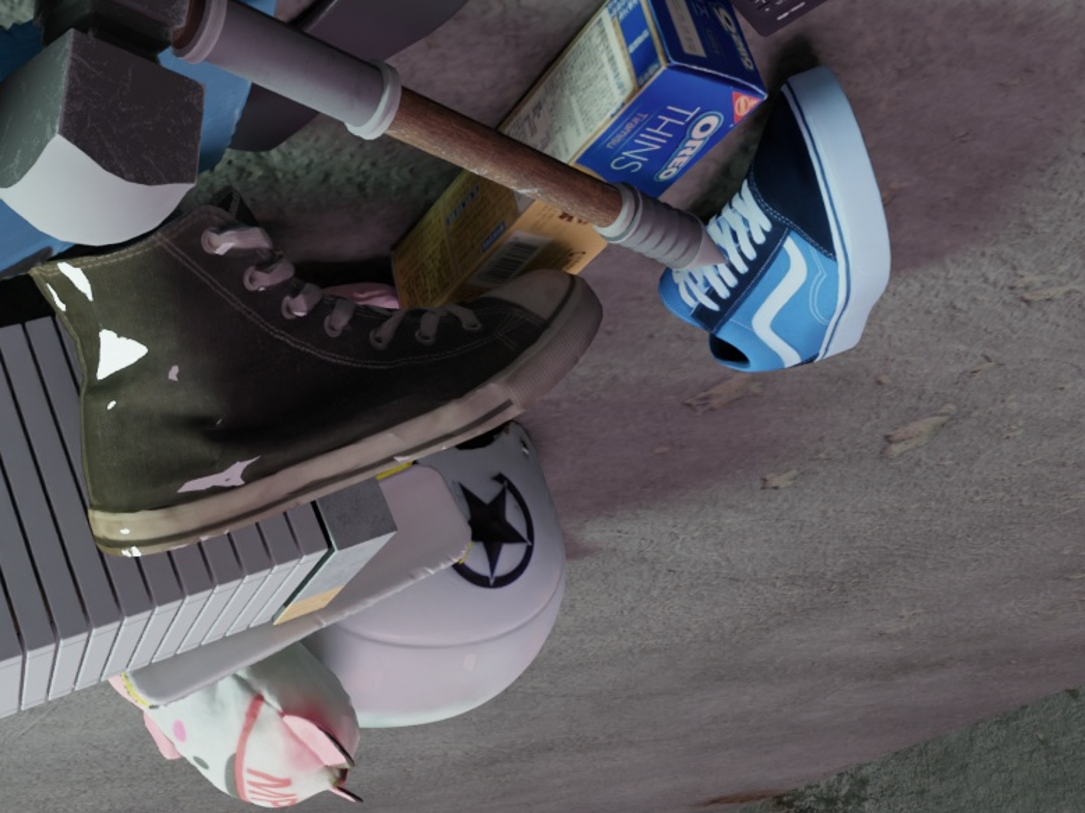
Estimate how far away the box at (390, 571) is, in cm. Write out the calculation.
Endpoints: (109, 681), (459, 506)
True span ≈ 21.7 cm
Apparent span = sqrt((459 - 109)^2 + (681 - 506)^2) = 391 px
Focal length ≈ 1280 px
Depth = focal length * true span / apparent span = 1280 * 21.7 / 391 = 71.0 cm
